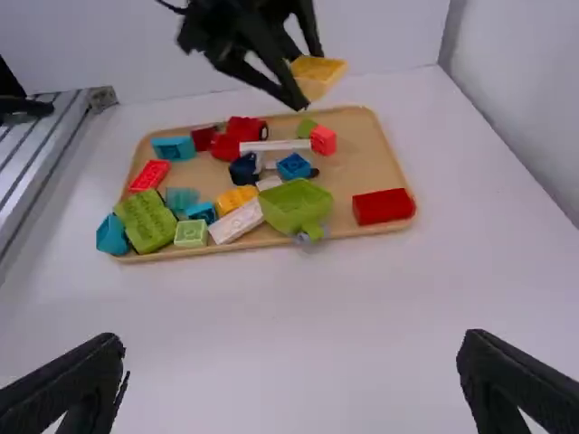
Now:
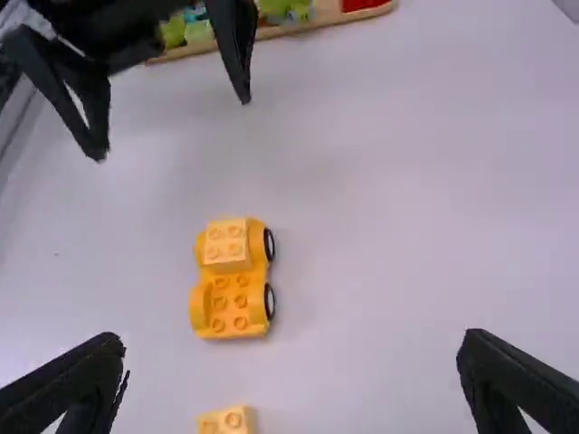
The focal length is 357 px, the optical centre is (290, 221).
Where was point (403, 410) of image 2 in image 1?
out of view
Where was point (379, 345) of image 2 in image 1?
out of view
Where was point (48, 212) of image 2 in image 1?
out of view
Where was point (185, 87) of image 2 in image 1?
[169, 307]
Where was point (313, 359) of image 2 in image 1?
out of view
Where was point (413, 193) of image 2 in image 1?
out of view
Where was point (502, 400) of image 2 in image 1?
on the gripper
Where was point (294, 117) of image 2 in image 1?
[305, 386]
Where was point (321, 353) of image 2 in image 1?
out of view
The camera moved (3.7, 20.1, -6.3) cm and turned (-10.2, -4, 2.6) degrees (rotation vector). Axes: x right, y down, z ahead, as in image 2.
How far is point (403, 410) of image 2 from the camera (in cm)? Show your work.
In image 1: out of view, so can't triangulate
Estimated depth ≈ 22.5 cm
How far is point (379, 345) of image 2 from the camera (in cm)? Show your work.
In image 1: out of view, so can't triangulate
Estimated depth ≈ 24.8 cm
